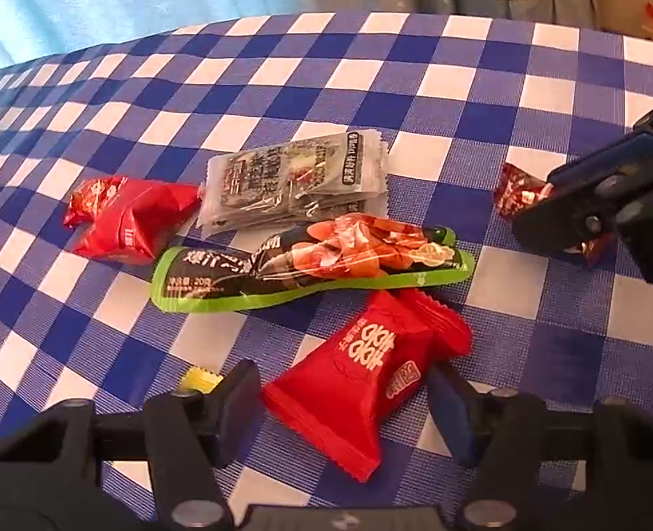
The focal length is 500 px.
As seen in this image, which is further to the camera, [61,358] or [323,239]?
[61,358]

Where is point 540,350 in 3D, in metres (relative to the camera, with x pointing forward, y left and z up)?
(0.164, -0.075, -0.031)

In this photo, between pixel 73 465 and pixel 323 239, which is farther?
pixel 323 239

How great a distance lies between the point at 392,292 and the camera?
0.555 ft

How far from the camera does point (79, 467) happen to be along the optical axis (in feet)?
0.231

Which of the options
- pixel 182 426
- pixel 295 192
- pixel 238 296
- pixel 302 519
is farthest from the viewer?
pixel 295 192

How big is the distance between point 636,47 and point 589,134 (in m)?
0.089

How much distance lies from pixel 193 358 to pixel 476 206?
13.5cm

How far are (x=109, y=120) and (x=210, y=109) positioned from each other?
81mm

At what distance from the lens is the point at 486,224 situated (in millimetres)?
198

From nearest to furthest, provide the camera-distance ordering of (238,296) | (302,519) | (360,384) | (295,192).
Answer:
1. (302,519)
2. (360,384)
3. (238,296)
4. (295,192)

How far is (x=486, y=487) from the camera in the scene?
0.066 metres

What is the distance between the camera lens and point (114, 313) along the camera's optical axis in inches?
8.86

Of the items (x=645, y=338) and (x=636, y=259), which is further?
(x=645, y=338)

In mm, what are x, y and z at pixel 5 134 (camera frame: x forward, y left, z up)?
(365, 286, 113)

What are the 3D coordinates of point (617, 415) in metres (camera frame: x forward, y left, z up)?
(0.081, -0.055, -0.029)

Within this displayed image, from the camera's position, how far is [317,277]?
0.549 ft

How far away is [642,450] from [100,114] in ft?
1.179

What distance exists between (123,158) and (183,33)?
0.452 ft

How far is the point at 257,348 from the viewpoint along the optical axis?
196mm

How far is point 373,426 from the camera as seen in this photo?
144 millimetres

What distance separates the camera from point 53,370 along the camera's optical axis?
216 millimetres

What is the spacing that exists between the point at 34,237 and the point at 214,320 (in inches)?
6.02
